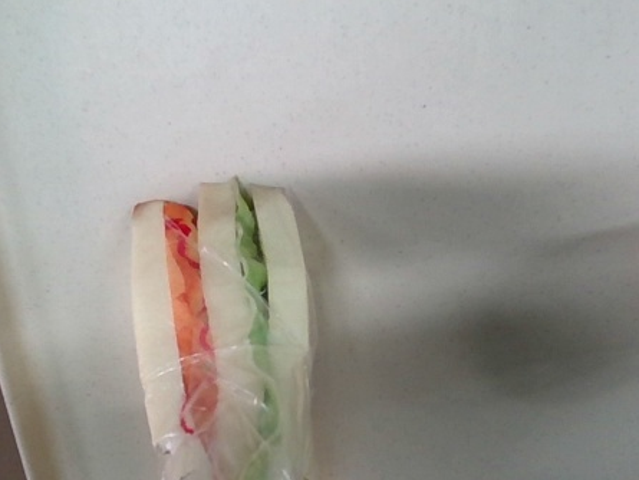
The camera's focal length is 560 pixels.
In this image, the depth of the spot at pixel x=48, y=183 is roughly 18.4 centimeters.
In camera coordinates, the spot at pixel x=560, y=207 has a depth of 18.6 centimeters.
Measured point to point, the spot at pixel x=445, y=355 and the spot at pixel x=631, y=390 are 6.6 centimeters apart.
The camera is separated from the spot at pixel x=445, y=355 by 19.7 centimeters.
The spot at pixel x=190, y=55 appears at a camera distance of 17.6 centimeters.
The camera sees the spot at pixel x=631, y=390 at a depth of 20.0 centimeters.
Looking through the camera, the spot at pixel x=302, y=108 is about 17.9 centimeters away.
